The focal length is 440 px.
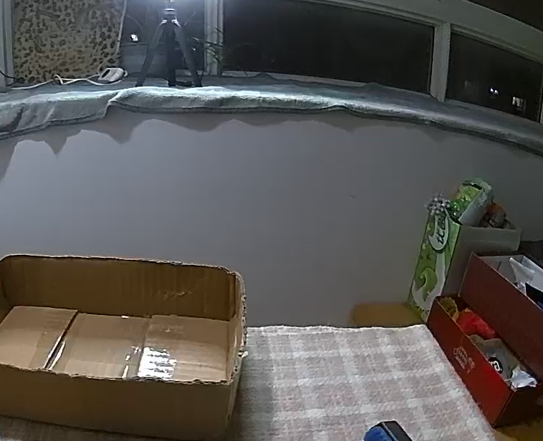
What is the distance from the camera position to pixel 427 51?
1619mm

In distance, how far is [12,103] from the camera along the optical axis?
67.6cm

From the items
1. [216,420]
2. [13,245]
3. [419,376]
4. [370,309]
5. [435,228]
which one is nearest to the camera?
[216,420]

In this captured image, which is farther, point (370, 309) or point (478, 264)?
point (370, 309)

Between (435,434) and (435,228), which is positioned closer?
(435,434)

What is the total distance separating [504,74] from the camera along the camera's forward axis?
5.614 ft

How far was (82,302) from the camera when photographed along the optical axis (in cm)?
42.1

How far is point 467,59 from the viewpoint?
5.406ft

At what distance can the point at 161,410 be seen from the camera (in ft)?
0.903

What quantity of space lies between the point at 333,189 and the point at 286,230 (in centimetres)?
12.6

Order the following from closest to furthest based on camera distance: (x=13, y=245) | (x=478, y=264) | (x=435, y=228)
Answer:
1. (x=13, y=245)
2. (x=478, y=264)
3. (x=435, y=228)

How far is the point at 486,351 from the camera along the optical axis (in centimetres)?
73.8

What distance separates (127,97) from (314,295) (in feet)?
1.814

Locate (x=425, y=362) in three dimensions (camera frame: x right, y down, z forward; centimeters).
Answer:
(16.1, 13.5, 41.2)

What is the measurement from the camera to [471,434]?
0.324 m

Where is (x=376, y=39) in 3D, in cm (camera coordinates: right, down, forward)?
(42.2, -69.4, 155.9)

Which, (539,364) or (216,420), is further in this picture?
(539,364)

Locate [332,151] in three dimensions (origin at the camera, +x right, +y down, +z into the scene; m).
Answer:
(0.119, -0.134, 0.846)

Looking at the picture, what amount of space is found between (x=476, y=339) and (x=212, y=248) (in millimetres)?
550

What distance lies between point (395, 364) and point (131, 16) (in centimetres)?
131.0

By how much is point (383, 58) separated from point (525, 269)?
1039 mm

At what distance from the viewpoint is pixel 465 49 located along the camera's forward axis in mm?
1631

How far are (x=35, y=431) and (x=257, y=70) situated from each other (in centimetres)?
142.6
